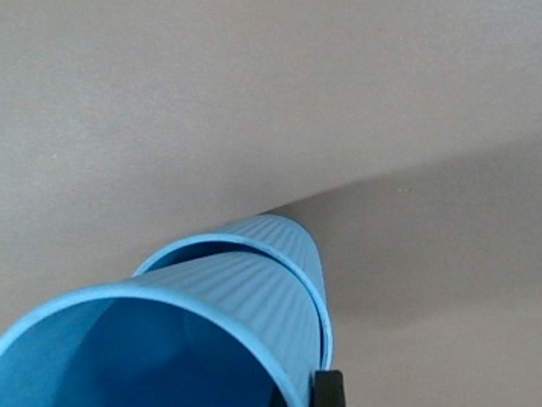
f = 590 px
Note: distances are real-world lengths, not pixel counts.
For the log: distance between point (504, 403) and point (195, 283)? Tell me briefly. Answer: Straight-line distance, point (504, 403) to point (195, 283): 9.4 in.
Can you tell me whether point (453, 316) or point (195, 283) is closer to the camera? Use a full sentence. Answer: Measured from the camera, the closer of point (453, 316) and point (195, 283) is point (195, 283).
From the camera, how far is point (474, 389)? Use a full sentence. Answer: Seen from the camera, point (474, 389) lies at a depth of 12.5 in.
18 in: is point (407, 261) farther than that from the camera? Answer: No.
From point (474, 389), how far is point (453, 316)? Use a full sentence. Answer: Taking depth into account, point (474, 389) and point (453, 316) are 1.8 in apart.
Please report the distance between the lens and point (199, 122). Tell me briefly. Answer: Point (199, 122) lies at roughly 12.5 in from the camera.
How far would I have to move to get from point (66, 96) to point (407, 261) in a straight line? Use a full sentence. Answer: The actual distance between point (66, 96) and point (407, 261) is close to 8.0 in.
